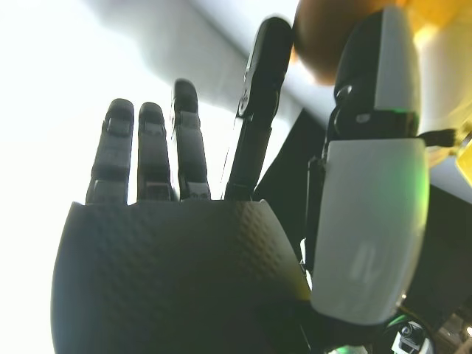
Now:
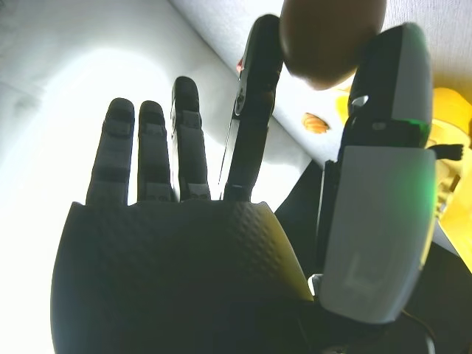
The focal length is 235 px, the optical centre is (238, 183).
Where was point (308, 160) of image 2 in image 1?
[298, 110]
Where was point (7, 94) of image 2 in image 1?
out of view
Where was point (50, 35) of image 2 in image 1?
out of view
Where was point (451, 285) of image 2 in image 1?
[460, 230]
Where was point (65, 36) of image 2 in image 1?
out of view
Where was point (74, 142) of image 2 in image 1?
out of view
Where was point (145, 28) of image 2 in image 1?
out of view
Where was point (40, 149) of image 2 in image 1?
out of view
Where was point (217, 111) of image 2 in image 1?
[174, 53]
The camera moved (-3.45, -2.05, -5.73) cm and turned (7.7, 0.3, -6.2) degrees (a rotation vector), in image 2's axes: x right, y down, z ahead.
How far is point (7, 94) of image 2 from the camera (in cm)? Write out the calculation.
Same point in image 1: out of view, so can't triangulate
Depth by eye ≈ 24.1 cm
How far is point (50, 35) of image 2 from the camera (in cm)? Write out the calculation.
Same point in image 1: out of view, so can't triangulate
Depth by eye ≈ 23.9 cm
